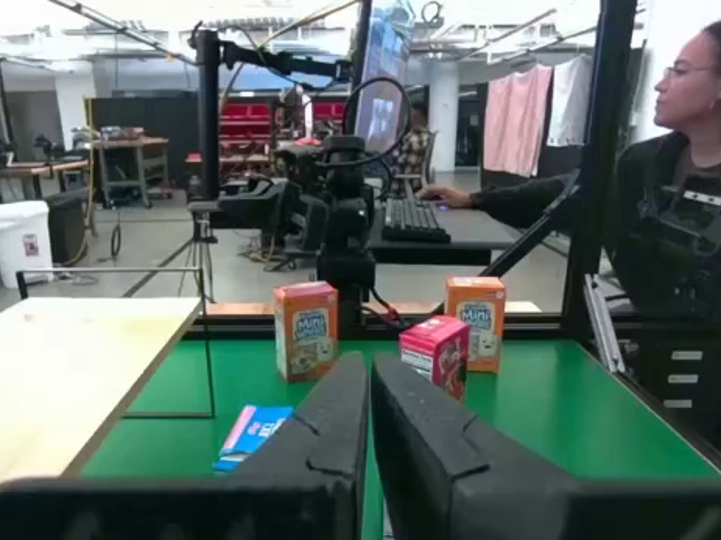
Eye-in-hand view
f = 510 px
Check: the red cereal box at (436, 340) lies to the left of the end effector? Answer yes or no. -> No.
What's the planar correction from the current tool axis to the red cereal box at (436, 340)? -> Right: 100 millimeters / down: 163 millimeters.
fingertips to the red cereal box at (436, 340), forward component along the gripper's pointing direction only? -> ~349 millimeters.
